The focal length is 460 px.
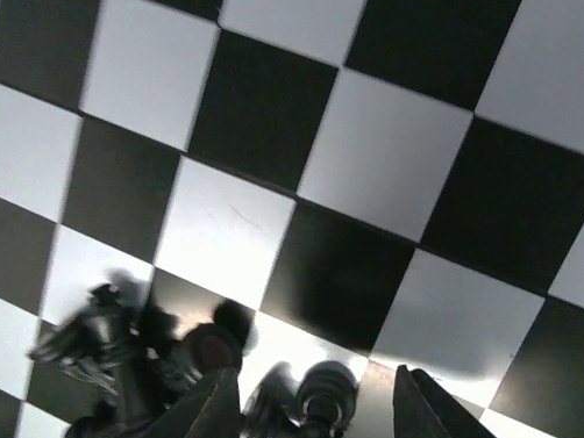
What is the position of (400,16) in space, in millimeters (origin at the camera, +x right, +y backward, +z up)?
(24, -100, 45)

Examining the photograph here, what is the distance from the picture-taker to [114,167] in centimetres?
12.4

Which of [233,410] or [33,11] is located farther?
[33,11]

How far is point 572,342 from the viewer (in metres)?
0.102

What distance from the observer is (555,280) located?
0.332 ft

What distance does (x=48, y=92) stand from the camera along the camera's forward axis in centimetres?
12.6

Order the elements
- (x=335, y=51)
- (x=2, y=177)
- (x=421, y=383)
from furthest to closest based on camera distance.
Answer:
(x=2, y=177) → (x=335, y=51) → (x=421, y=383)

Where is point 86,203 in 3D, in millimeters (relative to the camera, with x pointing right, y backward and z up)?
(-57, -128, 4)

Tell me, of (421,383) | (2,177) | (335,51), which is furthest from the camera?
(2,177)

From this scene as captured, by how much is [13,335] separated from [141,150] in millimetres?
76

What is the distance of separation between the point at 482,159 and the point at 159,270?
8.8cm

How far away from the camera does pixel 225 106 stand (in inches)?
4.47

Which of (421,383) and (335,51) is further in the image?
(335,51)

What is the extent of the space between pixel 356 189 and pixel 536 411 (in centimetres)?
7.1

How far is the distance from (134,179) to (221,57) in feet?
0.131

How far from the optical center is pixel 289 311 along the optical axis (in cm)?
11.9

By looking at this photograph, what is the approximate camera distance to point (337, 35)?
10.4cm

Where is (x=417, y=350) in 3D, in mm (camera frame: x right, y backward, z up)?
(31, -112, -33)

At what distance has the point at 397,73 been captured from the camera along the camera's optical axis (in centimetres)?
10.2

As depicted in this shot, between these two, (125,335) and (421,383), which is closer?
(421,383)

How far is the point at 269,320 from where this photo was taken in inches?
4.74

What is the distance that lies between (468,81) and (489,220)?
0.103 ft

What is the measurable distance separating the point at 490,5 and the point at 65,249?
0.414 feet
